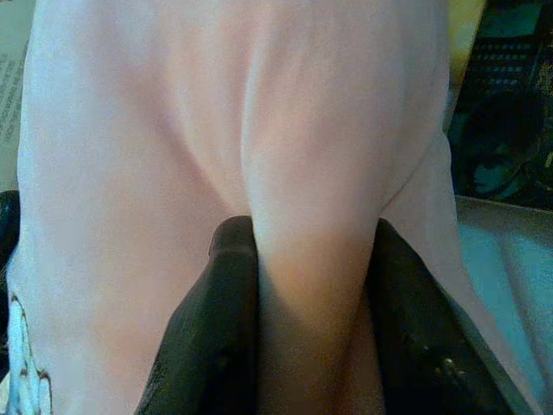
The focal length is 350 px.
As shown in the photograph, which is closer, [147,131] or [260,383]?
[260,383]

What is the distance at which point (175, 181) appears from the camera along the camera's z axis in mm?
104

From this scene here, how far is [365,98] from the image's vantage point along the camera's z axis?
73 millimetres

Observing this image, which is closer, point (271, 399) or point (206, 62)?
point (271, 399)

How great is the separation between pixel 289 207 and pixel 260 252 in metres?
0.01

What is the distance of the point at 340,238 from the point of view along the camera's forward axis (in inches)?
2.78

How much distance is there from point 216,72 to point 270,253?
2.01 inches

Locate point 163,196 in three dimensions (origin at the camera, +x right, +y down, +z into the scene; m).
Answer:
(-0.033, -0.003, 0.105)

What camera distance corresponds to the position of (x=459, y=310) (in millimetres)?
64

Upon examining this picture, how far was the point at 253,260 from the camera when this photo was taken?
7.0 cm

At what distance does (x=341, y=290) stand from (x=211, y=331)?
1.06 inches

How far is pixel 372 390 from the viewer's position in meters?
0.07

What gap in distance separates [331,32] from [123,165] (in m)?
0.07

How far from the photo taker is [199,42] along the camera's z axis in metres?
0.10

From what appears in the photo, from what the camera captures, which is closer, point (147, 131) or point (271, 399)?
point (271, 399)

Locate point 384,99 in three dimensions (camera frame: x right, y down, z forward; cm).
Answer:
(2.4, -2.3, 7.6)

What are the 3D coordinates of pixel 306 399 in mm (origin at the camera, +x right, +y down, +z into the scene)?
(6, 38, 69)

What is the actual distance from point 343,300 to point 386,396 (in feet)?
0.07

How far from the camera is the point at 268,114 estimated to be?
77 millimetres

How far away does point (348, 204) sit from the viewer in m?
0.07
